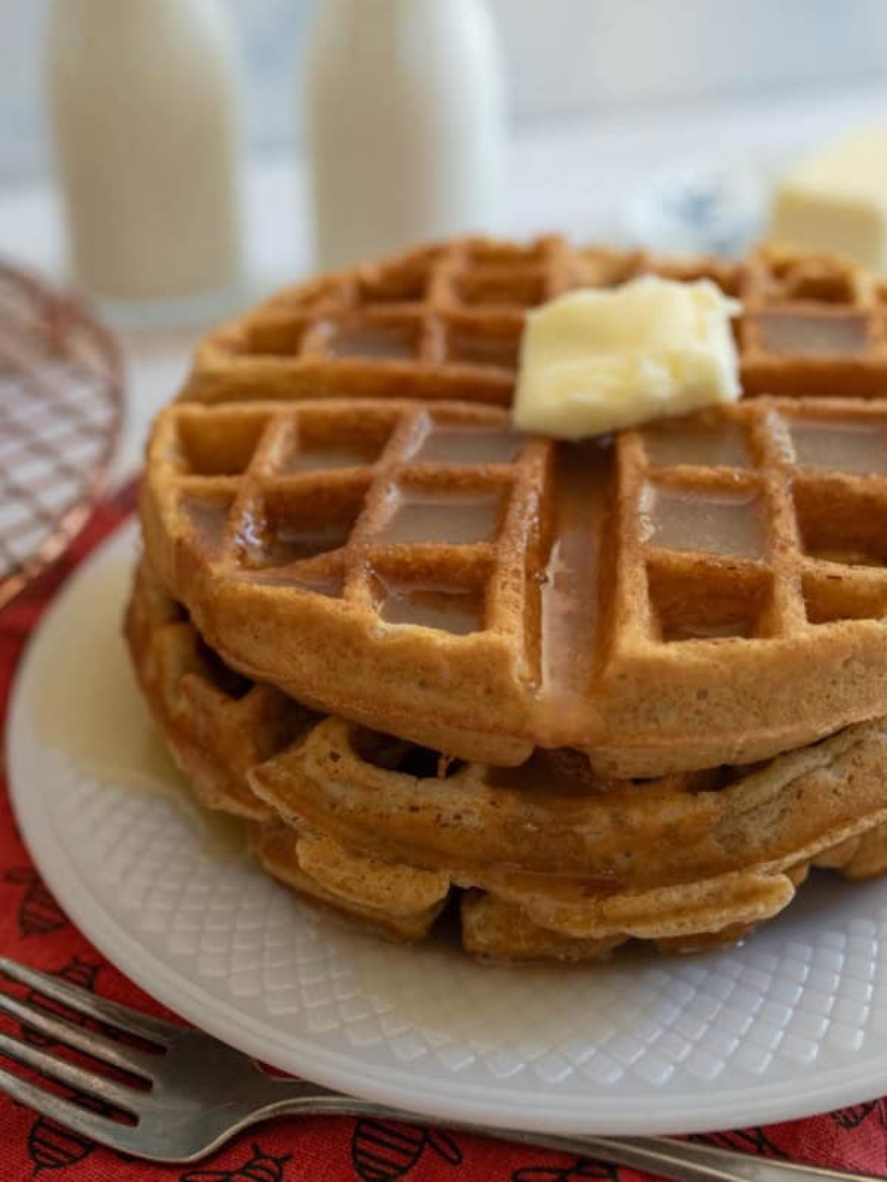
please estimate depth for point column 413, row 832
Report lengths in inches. approx. 15.7 in
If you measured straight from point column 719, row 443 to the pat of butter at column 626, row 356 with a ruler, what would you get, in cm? approx. 2.5 cm
